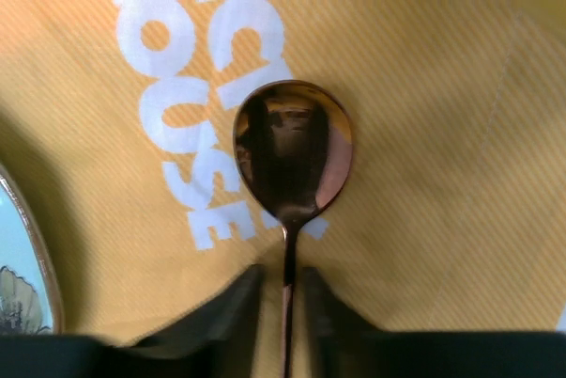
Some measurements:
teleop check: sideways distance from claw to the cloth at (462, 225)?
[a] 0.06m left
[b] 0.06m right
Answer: b
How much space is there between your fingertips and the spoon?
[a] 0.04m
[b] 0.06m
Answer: b
